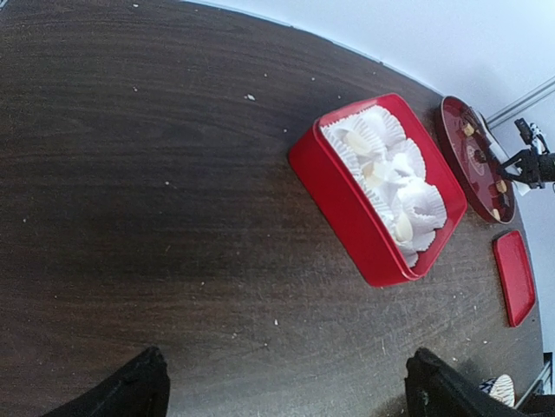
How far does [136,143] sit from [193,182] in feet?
0.213

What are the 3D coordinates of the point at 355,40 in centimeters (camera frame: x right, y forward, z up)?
(12.8, 45.8, 32.2)

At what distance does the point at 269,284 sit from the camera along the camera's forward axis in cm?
25.1

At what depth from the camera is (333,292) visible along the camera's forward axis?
27.7cm

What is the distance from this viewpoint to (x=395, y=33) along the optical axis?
442 millimetres

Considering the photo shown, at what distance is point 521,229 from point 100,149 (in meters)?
0.869

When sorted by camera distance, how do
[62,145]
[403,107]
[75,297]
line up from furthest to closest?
1. [403,107]
2. [62,145]
3. [75,297]

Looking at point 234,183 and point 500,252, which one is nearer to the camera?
point 234,183

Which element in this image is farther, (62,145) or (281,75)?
(281,75)

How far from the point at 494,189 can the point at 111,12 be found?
0.771 metres

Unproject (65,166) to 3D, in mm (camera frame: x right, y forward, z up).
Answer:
(-187, 199, 43)

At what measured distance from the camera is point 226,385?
20.6 cm

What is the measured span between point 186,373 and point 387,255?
20.0 cm

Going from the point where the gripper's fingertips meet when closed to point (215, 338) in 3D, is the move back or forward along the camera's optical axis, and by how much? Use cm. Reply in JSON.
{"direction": "forward", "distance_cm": 12.2}

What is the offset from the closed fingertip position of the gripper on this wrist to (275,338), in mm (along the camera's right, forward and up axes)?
(-9, 144, -51)

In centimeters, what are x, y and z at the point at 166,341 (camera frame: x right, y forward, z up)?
(-9.0, 19.8, -9.5)

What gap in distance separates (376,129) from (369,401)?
0.331 m

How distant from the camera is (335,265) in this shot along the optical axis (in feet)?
0.945

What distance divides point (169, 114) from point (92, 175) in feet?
0.313

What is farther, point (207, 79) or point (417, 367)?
point (207, 79)

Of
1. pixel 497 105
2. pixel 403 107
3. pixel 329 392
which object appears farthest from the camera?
pixel 497 105

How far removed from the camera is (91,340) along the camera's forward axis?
0.171m

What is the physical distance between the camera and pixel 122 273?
19.9 cm

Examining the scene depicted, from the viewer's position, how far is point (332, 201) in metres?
0.281

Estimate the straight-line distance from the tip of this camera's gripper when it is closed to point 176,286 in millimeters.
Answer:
150

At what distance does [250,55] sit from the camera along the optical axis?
1.090 ft

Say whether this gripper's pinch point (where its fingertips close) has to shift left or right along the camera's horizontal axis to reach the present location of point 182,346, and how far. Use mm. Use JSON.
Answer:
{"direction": "left", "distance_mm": 80}
